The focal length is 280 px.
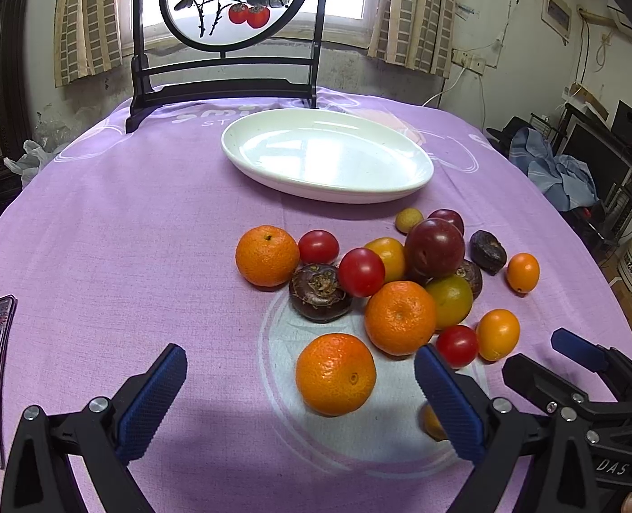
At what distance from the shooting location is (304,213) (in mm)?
253

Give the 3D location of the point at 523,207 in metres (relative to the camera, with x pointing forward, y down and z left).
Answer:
(0.344, -0.082, -0.329)

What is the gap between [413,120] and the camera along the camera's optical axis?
503 mm

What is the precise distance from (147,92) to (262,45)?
65.9cm

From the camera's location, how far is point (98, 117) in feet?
2.808

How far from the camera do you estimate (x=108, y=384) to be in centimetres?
12.0

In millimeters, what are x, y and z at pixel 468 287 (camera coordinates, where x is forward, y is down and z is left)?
(173, 20, -108)

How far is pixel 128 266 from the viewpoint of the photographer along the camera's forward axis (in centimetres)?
18.5

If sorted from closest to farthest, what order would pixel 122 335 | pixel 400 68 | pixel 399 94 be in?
1. pixel 122 335
2. pixel 400 68
3. pixel 399 94

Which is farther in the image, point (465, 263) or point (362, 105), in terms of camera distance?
point (362, 105)

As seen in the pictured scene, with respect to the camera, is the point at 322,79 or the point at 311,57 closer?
the point at 311,57

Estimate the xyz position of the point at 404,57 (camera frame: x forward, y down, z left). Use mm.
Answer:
(743, -693, -316)

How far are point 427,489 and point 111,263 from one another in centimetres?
27.6

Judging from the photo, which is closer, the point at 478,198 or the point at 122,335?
the point at 122,335

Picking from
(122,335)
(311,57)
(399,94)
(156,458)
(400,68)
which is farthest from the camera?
(399,94)

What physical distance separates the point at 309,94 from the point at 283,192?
1.011 feet

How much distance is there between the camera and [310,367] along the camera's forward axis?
0.125m

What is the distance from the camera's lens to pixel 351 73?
37.80 inches

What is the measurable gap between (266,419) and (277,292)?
88mm

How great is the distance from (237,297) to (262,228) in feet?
0.166

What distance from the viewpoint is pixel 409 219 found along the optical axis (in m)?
0.244

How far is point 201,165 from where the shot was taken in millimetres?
298

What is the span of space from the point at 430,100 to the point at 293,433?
1214 millimetres
